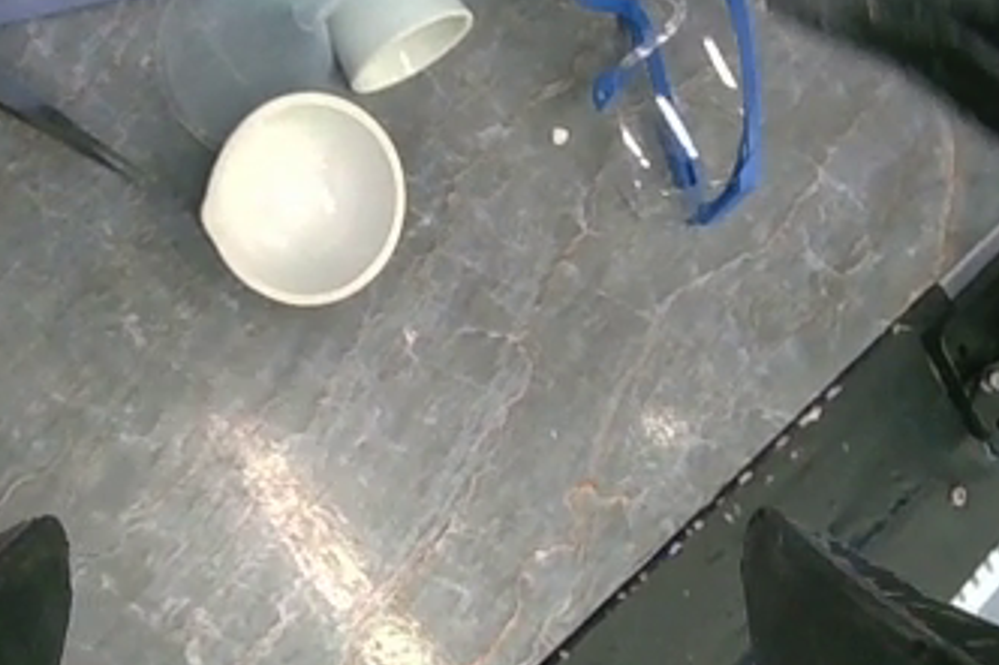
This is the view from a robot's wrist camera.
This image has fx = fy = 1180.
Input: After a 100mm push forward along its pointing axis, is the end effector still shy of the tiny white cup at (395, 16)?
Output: yes
